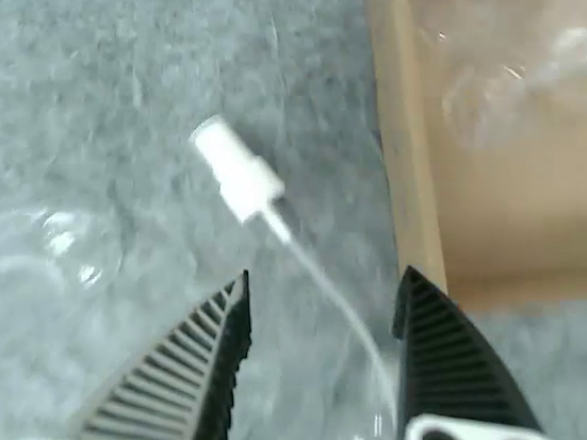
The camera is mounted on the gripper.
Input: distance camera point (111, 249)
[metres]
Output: approx. 0.218 m
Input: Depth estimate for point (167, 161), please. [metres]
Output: approx. 0.221 m
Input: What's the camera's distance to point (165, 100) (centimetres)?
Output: approx. 22.3 cm
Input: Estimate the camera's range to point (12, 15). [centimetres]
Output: approx. 23.1 cm
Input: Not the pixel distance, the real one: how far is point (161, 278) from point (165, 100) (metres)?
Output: approx. 0.081 m
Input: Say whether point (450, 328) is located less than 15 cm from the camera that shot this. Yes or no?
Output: yes
